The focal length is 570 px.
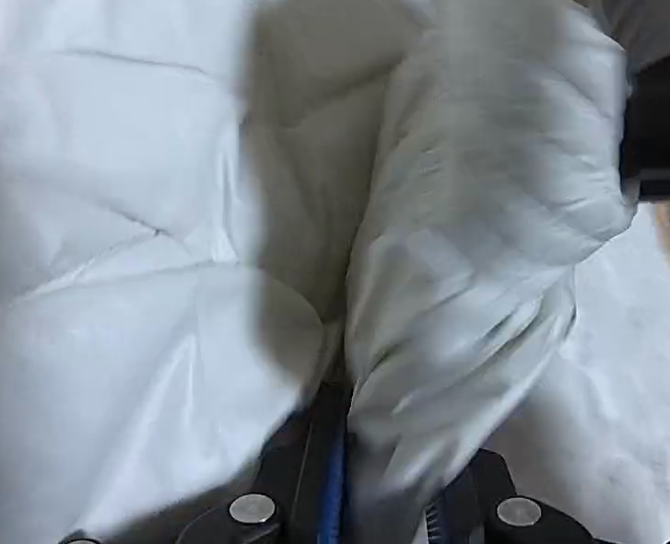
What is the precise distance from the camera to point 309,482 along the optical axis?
0.283 feet

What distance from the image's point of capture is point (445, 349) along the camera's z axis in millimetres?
95

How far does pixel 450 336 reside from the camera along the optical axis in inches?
3.72

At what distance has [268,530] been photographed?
74mm

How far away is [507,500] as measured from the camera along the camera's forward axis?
79 millimetres
